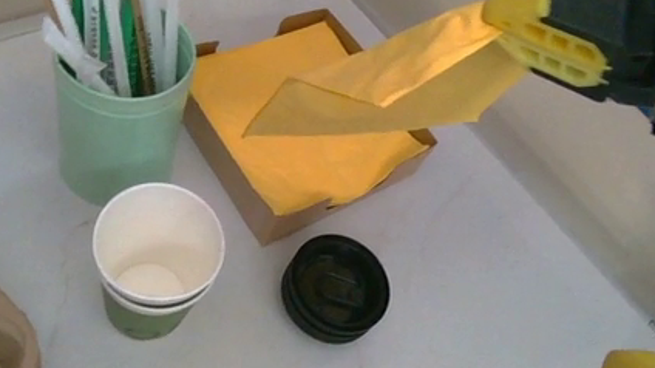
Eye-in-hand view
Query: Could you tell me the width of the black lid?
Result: 8.6 centimetres.
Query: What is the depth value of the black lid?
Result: 53.2 centimetres.
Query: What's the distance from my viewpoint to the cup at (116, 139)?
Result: 47.0 centimetres.
